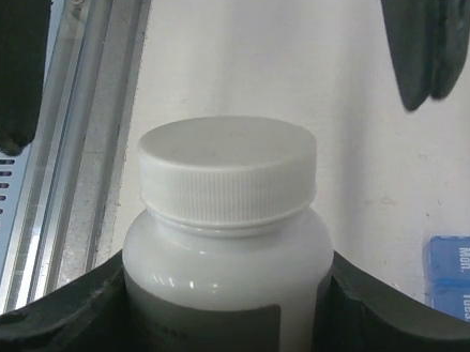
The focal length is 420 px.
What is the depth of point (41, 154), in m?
0.352
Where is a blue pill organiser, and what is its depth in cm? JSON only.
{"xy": [463, 276], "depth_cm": 24.8}
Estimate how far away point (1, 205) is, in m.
0.345
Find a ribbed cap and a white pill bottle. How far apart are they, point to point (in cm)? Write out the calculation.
Ribbed cap: pixel (227, 174), depth ≈ 7.8 cm
White pill bottle: pixel (211, 303), depth ≈ 8.5 cm
Difference across the image ≈ 2.6 cm
Depth difference = 8.5 − 7.8 = 0.7 cm
Total distance = √(difference across the image² + depth difference²) = √(2.6² + 0.7²) = 2.7 cm
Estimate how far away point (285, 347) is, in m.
0.093
